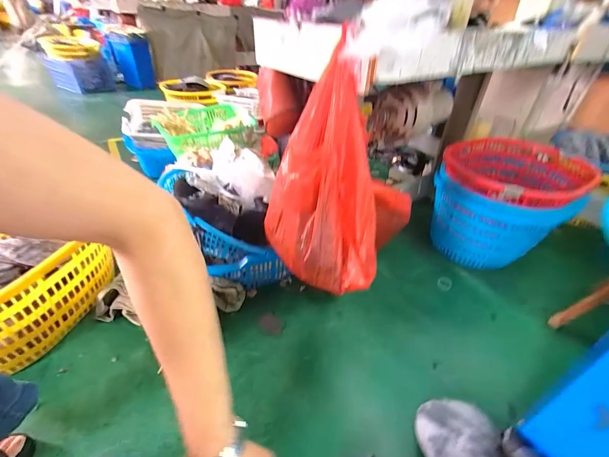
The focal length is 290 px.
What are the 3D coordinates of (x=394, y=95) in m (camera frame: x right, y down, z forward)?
(0.284, -0.421, 0.917)

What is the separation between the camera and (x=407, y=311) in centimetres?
97.9

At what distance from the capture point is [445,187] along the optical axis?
1.164 metres

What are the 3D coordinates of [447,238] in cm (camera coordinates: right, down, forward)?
(58.7, 4.1, 118.4)

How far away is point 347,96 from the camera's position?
24.46 inches

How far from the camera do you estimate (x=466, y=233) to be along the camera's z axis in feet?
3.676

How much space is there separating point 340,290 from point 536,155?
1.240 metres

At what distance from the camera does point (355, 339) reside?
910 mm

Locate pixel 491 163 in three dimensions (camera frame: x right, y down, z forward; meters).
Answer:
(0.905, -0.316, 1.401)

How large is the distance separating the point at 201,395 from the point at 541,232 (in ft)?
4.083

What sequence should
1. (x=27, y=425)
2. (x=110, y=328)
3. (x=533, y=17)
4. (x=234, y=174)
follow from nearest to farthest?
1. (x=27, y=425)
2. (x=110, y=328)
3. (x=234, y=174)
4. (x=533, y=17)

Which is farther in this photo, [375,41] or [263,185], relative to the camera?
[263,185]

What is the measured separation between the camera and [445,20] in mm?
570

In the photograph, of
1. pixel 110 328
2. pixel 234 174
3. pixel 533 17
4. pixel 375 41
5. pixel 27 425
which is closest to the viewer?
pixel 375 41

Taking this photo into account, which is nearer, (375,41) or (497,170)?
(375,41)

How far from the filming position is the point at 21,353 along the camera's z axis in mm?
745

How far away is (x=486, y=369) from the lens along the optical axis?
838mm

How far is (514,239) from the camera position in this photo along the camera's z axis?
1.059 metres

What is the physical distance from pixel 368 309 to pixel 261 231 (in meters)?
0.471

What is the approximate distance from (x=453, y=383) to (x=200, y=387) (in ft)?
2.645

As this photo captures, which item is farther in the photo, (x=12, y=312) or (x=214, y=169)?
(x=214, y=169)

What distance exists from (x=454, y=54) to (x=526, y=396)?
0.939 meters

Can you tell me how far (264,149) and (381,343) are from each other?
1154mm
